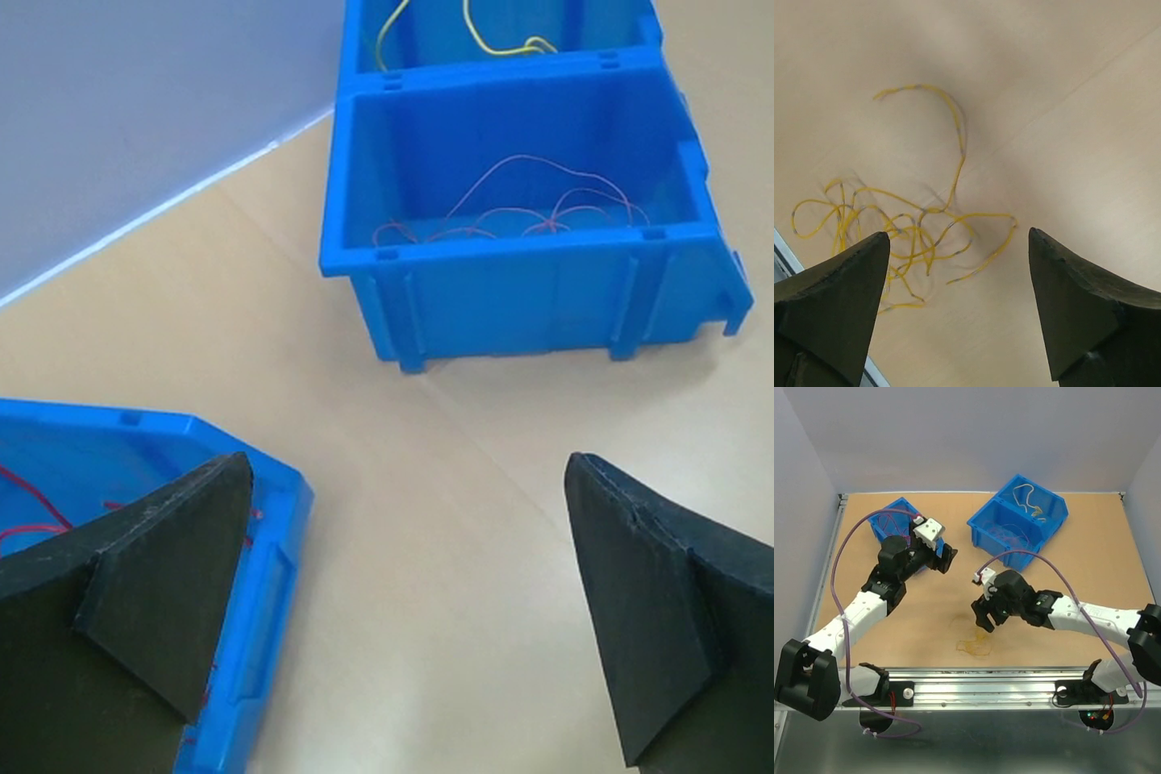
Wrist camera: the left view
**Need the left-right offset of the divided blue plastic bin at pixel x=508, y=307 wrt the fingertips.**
5.1cm right

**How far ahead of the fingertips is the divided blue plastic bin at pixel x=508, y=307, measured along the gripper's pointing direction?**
18.9cm

